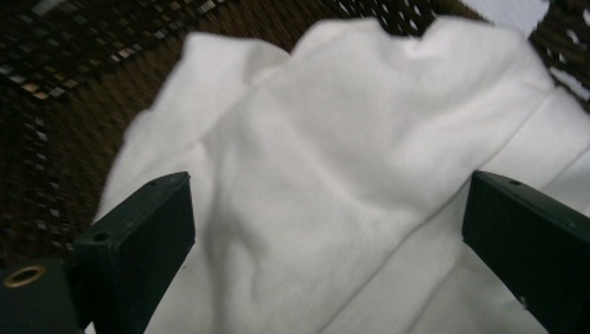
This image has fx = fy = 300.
the spot at pixel <144, 208> or the spot at pixel <138, 100> nearer to camera
Answer: The spot at pixel <144, 208>
What depth would a depth sensor at the camera report for the spot at pixel <329, 18> (millimeters)?
Answer: 248 millimetres
which is deeper the spot at pixel <500, 206> or the spot at pixel <75, 226>
Answer: The spot at pixel <75, 226>
Does the spot at pixel <81, 150> sit beyond the 100 millimetres mark from the camera? Yes or no?
Answer: Yes
Kindly provide the distance between the spot at pixel <138, 100> and the spot at pixel <144, 208>. In millimeters, please.
Answer: 202 millimetres
Quick one: depth of the spot at pixel <553, 177> (millimeters)?
Answer: 94 millimetres
